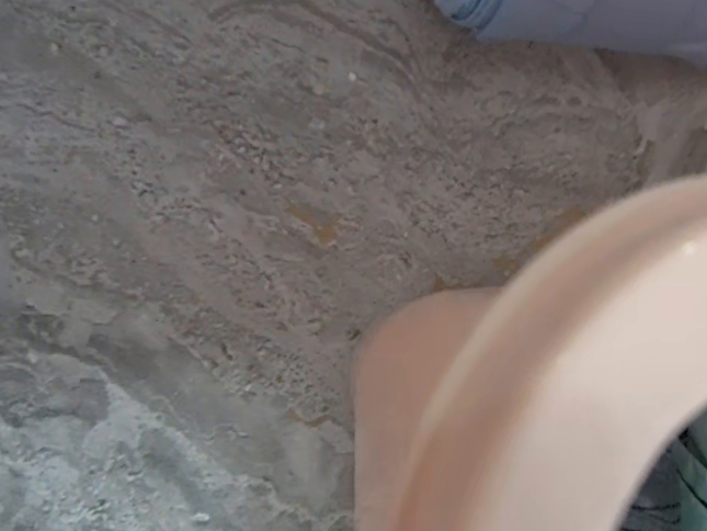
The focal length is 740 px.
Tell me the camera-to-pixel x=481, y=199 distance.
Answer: About 19.6 centimeters
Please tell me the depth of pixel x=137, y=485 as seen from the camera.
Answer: About 18.4 centimeters
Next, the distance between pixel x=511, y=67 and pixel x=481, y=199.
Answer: About 3.3 centimeters
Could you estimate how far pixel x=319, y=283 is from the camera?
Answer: About 18.9 centimeters
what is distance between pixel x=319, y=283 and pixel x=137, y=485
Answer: About 6.3 centimeters
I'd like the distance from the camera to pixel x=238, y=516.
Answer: About 18.9 centimeters
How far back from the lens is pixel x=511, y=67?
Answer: About 19.5 centimeters
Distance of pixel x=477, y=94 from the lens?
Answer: About 19.4 centimeters
